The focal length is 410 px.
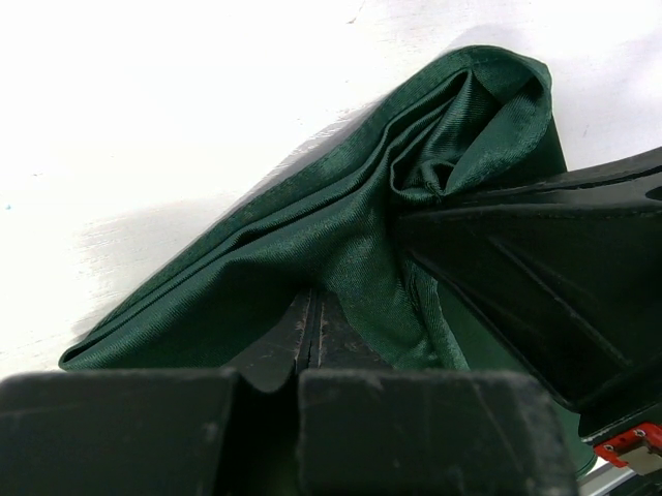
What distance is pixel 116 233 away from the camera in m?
0.117

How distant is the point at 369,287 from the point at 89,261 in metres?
0.092

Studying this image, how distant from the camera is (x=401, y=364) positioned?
0.577ft

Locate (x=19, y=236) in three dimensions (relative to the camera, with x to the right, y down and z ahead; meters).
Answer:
(-0.085, -0.005, 0.108)

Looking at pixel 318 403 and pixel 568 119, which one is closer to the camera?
pixel 318 403

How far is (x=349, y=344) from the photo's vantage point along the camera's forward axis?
92 mm

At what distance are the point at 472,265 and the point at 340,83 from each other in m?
0.071

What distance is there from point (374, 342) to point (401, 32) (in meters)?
0.113

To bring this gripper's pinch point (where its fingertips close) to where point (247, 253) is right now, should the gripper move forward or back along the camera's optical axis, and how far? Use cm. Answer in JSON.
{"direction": "back", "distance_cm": 2.3}

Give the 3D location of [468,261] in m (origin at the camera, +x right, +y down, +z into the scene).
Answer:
(0.044, 0.003, 0.132)

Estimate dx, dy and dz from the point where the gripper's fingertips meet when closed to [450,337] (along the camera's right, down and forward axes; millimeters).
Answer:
(57, 21, 28)

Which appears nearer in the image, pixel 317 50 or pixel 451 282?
pixel 317 50

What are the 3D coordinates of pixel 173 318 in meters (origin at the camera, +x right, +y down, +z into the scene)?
(-0.050, 0.020, 0.125)

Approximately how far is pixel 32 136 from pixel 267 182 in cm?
6.2

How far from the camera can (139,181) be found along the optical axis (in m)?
0.114

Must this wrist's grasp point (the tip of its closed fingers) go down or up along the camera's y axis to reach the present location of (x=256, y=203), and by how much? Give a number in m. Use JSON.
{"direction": "up", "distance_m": 0.032}

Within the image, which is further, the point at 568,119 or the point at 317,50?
the point at 568,119

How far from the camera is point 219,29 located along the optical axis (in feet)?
0.349

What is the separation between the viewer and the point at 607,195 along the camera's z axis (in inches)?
3.92

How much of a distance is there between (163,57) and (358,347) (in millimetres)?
89

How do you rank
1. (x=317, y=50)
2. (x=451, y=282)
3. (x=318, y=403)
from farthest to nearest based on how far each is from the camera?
1. (x=451, y=282)
2. (x=317, y=50)
3. (x=318, y=403)

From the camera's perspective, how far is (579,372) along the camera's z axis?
113 mm

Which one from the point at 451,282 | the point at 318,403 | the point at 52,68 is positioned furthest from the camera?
the point at 451,282

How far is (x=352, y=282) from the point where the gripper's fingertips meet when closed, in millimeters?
14

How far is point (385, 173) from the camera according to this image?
13.5 cm

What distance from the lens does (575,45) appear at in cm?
15.2

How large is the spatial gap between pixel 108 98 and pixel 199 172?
2.9cm
